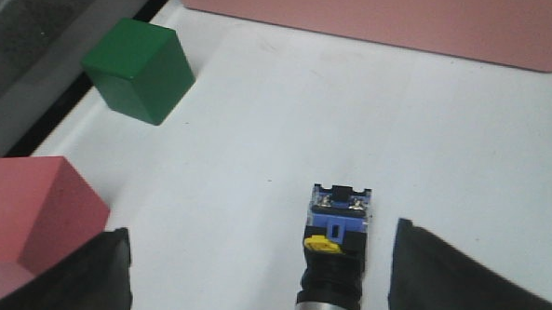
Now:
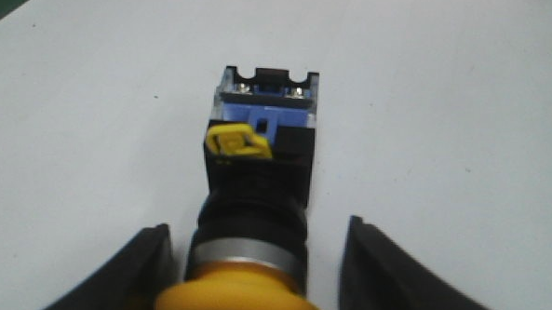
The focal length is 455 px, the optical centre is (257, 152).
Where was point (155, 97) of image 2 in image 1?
[269, 179]
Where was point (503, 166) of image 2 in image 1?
[504, 235]
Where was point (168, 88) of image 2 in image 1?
[277, 172]
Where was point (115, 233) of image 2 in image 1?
[254, 278]
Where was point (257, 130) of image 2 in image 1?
[332, 234]
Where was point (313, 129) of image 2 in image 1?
[365, 233]
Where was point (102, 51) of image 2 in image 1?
[233, 143]
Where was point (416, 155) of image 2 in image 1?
[443, 226]
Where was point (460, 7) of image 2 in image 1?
[495, 91]
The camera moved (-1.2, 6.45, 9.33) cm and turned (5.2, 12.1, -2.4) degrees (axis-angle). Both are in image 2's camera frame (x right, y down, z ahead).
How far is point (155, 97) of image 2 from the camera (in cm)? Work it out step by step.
In image 1: (269, 179)
Lens distortion: small
Without the rotation = (269, 179) rotated by (-5.2, -12.1, 2.4) degrees = (169, 220)
Parallax in y = 220 - 97 = 123 px
Pixels from centre = 220 - 152 = 68 px
Depth = (focal length · move down - pixels from centre · move ahead) / parallax = (455 · 6.45 - 68 · 9.33) / 123 = (2934.75 - 634.44) / 123 = 2300.31 / 123 = 18.7 cm
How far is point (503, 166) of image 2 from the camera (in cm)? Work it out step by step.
In image 1: (504, 235)
Lens distortion: small
Without the rotation = (504, 235) rotated by (-5.2, -12.1, 2.4) degrees = (390, 277)
Parallax in x = 390 - 503 = -113 px
Pixels from centre = 390 - 257 = 133 px
Depth = (focal length · move right - pixels from centre · move ahead) / parallax = (455 · (-1.2) - 133 · 9.33) / (-113) = (-546 - 1240.89) / (-113) = -1786.89 / (-113) = 15.8 cm
